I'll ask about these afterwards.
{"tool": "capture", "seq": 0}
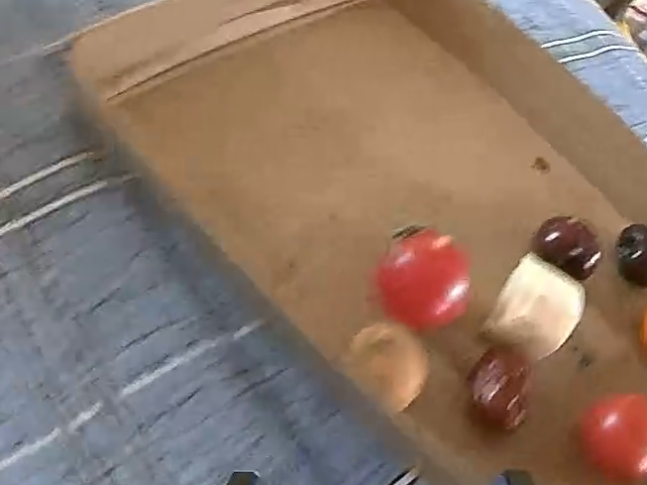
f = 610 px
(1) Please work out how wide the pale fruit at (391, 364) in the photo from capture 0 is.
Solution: 2.7 cm
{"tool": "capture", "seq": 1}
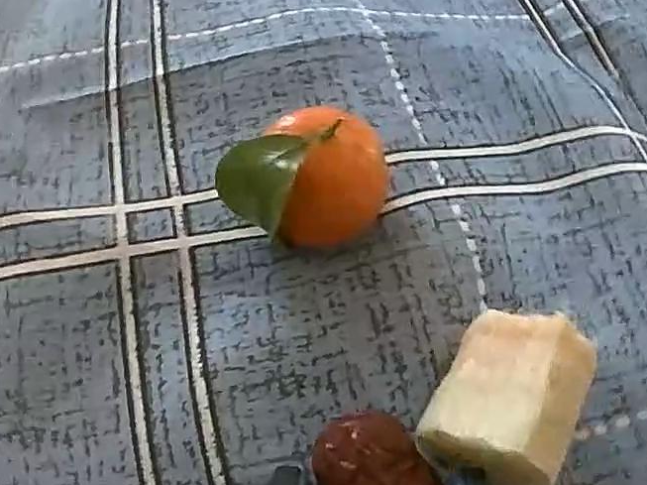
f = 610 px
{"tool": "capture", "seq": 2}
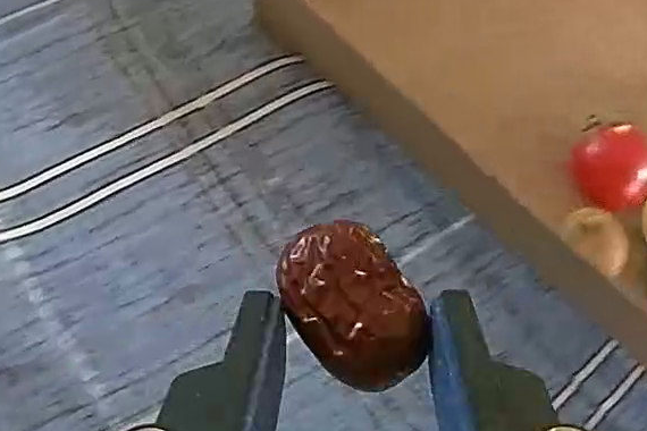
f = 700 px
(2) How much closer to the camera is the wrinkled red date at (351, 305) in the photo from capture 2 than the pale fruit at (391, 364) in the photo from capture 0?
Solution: 7.0 cm
